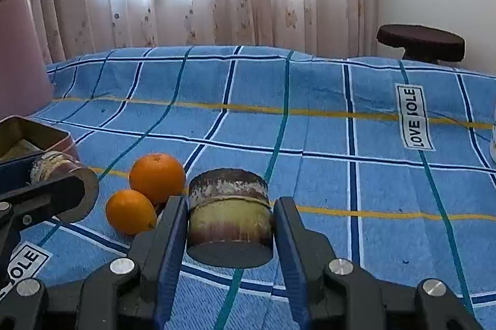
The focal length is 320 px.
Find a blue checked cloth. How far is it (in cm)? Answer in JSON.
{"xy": [380, 171], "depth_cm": 26.5}
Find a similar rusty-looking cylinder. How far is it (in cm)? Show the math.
Location: (229, 215)
Edges: (188, 219), (271, 218)
Size in the image = √((271 - 188)² + (219 - 218)²) = 83 px
Physical size ≈ 3.0 cm
Distance from the camera = focal length · physical size / size in the image = 320 · 3.0 / 83 = 11.6 cm
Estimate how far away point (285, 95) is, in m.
0.388
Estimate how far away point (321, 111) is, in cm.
36.5
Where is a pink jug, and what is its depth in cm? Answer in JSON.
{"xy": [0, 56], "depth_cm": 41.6}
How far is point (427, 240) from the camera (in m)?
0.182
